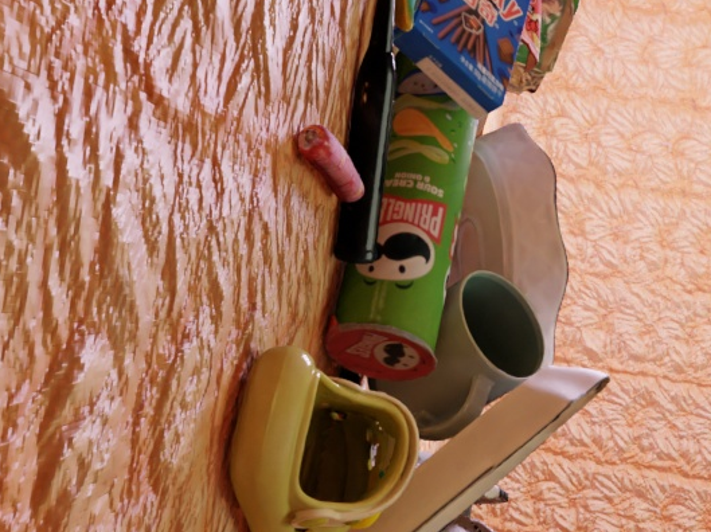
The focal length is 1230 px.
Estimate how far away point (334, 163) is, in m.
0.65
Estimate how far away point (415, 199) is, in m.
0.79
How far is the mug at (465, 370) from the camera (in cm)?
84.3
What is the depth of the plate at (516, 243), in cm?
95.3
